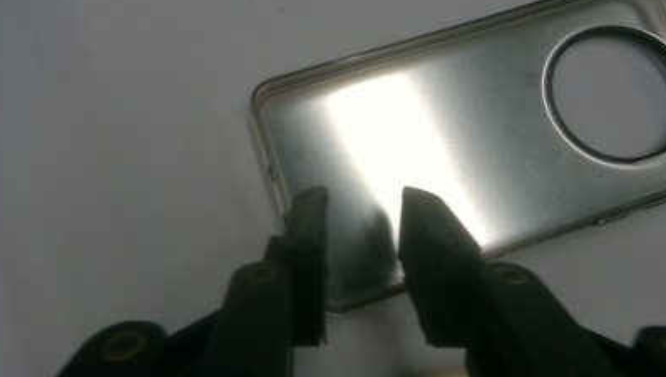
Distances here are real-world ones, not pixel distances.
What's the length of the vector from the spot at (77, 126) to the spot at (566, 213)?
The direct distance between the spot at (77, 126) and the spot at (566, 213) works out to 0.172 m.
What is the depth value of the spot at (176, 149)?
Looking through the camera, the spot at (176, 149) is about 0.125 m away.
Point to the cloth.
I can't find the cloth in this picture.
